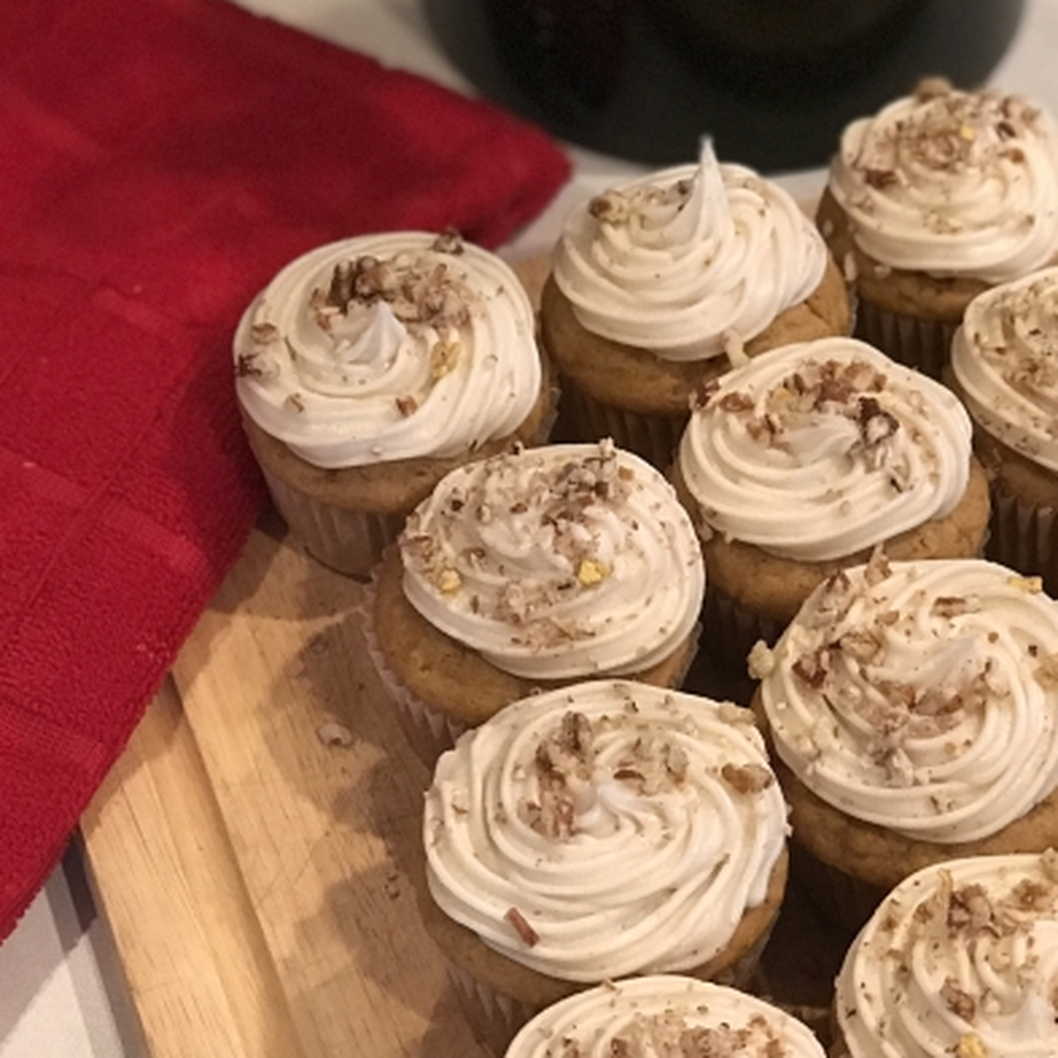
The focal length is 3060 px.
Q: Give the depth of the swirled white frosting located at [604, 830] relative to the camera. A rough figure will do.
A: 574 mm
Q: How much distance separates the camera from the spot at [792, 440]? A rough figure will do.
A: 625 mm
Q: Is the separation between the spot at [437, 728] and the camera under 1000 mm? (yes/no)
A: Yes
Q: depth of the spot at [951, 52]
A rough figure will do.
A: 742 mm
